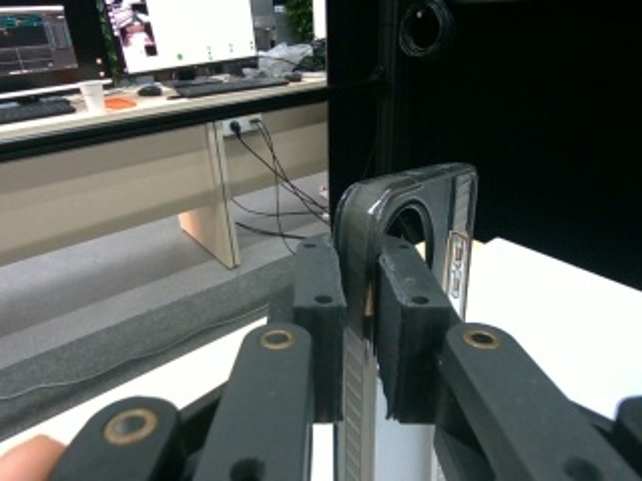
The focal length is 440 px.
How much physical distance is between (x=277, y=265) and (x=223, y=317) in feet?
1.318

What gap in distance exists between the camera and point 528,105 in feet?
3.790

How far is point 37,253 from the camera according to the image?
4.813 feet

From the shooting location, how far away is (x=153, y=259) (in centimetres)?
208.0

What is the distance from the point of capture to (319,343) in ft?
0.268

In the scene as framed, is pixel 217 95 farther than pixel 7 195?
Yes

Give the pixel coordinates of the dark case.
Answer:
(414, 235)

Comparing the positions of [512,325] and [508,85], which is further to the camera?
[508,85]

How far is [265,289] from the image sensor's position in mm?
1811

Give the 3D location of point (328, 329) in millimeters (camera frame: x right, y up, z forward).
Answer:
(1, -17, 81)

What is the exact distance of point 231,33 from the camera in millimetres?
1909

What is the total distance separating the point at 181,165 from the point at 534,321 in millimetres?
1424

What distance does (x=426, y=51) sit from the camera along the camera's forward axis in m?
1.289

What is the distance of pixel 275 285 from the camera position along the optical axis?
183.6 centimetres

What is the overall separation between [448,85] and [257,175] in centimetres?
85.5

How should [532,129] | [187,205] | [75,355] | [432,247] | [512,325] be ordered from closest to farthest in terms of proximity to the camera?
[432,247] → [512,325] → [532,129] → [75,355] → [187,205]

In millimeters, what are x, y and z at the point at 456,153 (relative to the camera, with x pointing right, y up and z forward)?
(432, 279, 1394)

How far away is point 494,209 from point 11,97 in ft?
5.658
